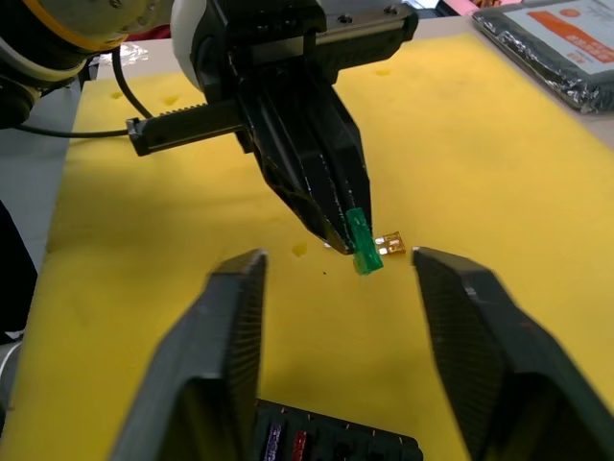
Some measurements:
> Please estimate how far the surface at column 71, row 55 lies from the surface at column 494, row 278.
Roughly 254 millimeters.
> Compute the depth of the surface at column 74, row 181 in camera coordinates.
Roughly 325 millimeters.
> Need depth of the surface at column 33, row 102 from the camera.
Roughly 256 millimeters.
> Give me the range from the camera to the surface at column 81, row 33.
Roughly 203 millimeters.
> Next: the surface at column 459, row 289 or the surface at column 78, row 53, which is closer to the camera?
The surface at column 459, row 289.
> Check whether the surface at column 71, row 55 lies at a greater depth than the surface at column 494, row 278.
Yes.
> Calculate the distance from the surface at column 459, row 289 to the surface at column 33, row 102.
Roughly 302 millimeters.
